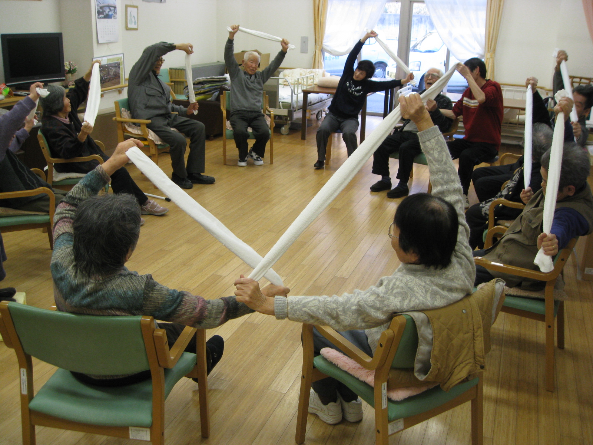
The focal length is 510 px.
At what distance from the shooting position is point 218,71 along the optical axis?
787cm

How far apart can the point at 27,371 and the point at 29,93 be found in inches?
151

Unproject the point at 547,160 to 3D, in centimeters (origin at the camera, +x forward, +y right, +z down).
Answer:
(243, 120, -30)

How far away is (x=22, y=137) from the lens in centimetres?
327

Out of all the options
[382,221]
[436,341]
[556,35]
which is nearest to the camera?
[436,341]

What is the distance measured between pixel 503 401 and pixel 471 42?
21.8 ft

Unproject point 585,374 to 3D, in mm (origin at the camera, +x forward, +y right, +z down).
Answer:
(2406, 1373, 722)

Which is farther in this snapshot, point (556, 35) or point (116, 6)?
point (556, 35)

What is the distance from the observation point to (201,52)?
789cm

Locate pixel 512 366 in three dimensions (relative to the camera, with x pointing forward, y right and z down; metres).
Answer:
(2.46, 1.05, 0.70)

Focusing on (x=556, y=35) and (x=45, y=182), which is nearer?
(x=45, y=182)

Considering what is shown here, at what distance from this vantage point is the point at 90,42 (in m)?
5.32

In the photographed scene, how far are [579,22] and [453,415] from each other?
653 cm

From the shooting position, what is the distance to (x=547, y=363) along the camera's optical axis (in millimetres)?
2285

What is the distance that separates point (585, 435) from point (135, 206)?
1933 mm

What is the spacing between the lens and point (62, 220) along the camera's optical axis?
1691 mm

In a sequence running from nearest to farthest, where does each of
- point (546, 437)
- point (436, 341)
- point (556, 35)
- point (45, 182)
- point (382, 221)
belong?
1. point (436, 341)
2. point (546, 437)
3. point (45, 182)
4. point (382, 221)
5. point (556, 35)

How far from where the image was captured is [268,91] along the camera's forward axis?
23.8 ft

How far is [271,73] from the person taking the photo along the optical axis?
5.80 meters

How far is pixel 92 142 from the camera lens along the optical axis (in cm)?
396

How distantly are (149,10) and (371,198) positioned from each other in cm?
400

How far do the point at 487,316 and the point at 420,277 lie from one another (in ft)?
0.85

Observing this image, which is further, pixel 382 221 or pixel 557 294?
pixel 382 221
